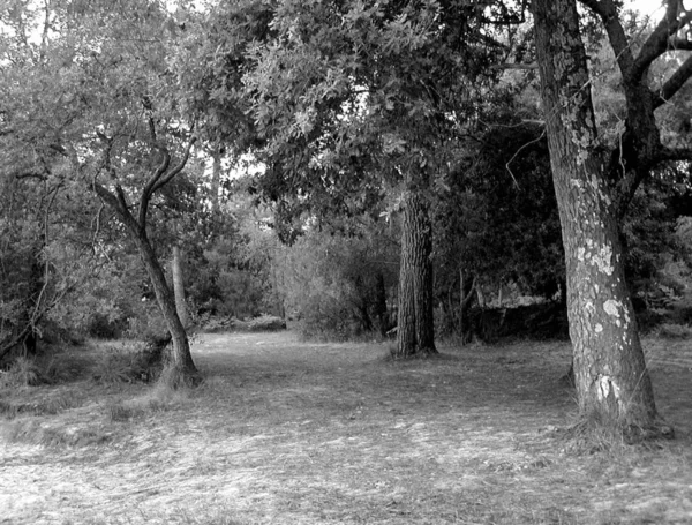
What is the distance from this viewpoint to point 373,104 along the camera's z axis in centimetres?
673

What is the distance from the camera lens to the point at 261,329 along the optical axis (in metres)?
29.7

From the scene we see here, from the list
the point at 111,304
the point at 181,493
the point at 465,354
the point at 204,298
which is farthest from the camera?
the point at 204,298

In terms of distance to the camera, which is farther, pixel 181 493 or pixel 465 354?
pixel 465 354

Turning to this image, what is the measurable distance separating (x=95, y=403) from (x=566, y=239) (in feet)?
26.4

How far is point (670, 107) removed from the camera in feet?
47.1

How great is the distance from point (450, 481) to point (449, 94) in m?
5.01

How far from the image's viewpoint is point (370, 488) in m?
5.55

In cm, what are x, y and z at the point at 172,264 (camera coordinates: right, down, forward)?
(-690, 9, 2719)

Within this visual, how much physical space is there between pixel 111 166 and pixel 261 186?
2.58m

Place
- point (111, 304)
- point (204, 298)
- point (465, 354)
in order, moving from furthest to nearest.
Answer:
1. point (204, 298)
2. point (465, 354)
3. point (111, 304)

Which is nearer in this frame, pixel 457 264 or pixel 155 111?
pixel 155 111

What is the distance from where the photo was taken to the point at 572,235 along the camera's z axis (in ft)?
21.8

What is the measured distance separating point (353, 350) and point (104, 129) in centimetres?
998

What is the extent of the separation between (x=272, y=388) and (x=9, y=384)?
5.10 meters

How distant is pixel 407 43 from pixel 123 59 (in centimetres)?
551

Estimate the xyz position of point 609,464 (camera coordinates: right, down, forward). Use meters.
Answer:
(2.17, 1.66, 5.62)

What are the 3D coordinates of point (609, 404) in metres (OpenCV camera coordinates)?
(2.40, 1.29, 6.23)

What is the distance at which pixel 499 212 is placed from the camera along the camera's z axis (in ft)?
38.0

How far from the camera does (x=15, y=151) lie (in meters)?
9.92

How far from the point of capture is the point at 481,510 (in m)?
4.79

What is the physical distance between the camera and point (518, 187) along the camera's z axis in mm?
10305

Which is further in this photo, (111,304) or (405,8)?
(111,304)
